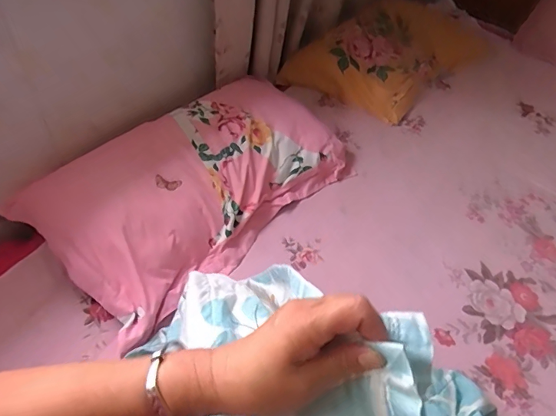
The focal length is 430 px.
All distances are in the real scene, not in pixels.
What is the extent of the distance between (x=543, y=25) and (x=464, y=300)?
117.0 cm

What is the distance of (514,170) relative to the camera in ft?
3.749

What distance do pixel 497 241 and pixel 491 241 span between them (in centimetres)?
1.2

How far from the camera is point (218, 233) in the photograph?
87.9 centimetres

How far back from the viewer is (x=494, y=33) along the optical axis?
161.1 cm

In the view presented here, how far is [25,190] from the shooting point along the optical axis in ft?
2.835

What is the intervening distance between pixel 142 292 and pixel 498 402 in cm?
65.1

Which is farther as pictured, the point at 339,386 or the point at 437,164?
the point at 437,164

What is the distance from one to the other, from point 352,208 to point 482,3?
1.289 meters

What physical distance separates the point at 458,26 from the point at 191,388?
1.662 m

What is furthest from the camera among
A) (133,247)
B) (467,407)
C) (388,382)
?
(133,247)

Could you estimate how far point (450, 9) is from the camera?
1.648 meters

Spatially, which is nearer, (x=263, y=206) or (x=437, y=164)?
(x=263, y=206)

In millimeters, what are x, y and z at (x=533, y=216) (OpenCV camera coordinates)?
(611, 19, 1033)

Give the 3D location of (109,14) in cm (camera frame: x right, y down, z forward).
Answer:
(-35.7, -40.8, 91.2)

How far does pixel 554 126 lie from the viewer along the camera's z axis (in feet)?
4.216

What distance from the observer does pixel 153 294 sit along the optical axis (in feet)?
2.559

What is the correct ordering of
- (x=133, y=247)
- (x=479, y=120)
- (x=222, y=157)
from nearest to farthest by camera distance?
1. (x=133, y=247)
2. (x=222, y=157)
3. (x=479, y=120)

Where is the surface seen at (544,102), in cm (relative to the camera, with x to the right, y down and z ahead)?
(84.4, -33.4, 136.7)

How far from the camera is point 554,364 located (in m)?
0.792

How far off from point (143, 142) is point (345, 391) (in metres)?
0.763

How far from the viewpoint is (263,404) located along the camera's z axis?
0.268m

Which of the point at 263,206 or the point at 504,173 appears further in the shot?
the point at 504,173
